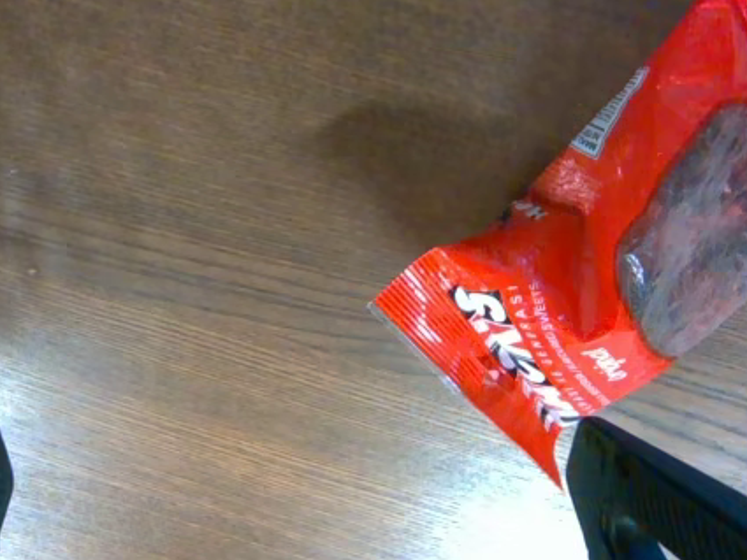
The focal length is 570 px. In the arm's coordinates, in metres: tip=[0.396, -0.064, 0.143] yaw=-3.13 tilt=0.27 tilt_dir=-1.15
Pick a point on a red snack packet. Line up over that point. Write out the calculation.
Red snack packet: pixel (551, 309)
Where the gripper would land: (330, 258)
Offset right in the image ≈ 0.073 m
Offset up in the image ≈ -0.002 m
Image right, in the arm's axes = (cos(yaw), sin(yaw)) = (cos(-3.13), sin(-3.13)) = (-1.000, -0.012)
Image up, in the arm's axes = (-sin(yaw), cos(yaw)) = (0.012, -1.000)
Move = offset right × image right + offset up × image up = 0.073 × (-1.000, -0.012) + (-0.002) × (0.012, -1.000) = (-0.073, 0.001) m
New position = tip + move = (0.396, -0.064) + (-0.073, 0.001) = (0.323, -0.063) m
Distance to move = √((-0.073)² + 0.001²) = 0.073 m
Already lined up (within 0.02 m)? 0.073 ≥ 0.02, so no
